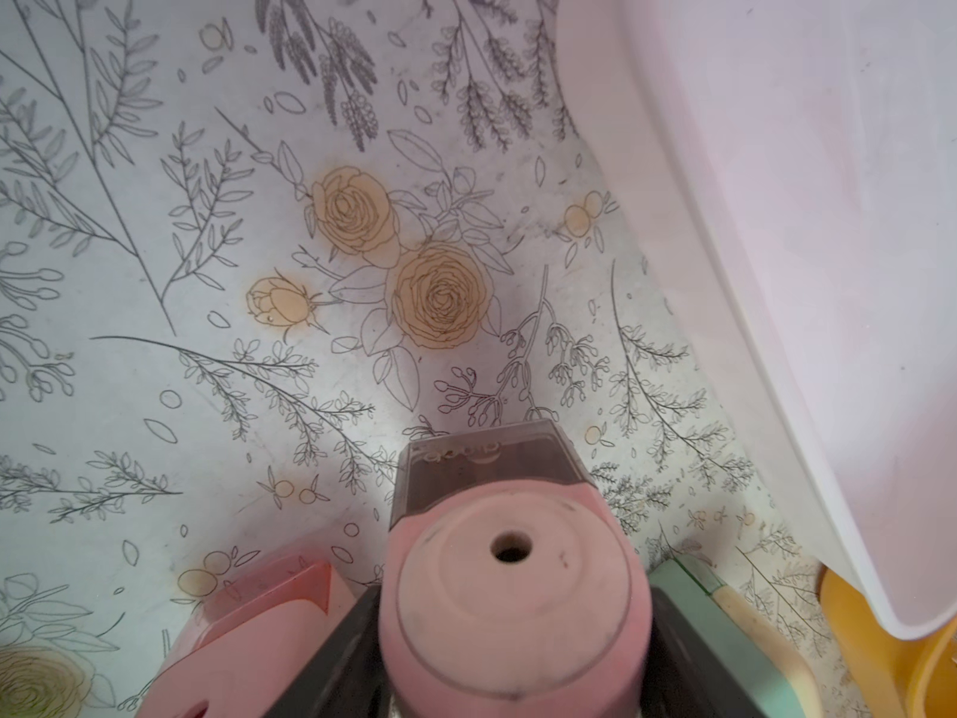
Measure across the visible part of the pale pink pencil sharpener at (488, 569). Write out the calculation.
True span ≈ 4.8 cm
Endpoints: (386, 569), (642, 569)
Span in pixels = 642 - 386 = 256 px
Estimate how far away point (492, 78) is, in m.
0.147
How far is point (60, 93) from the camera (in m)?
0.113
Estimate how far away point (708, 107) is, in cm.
17.6
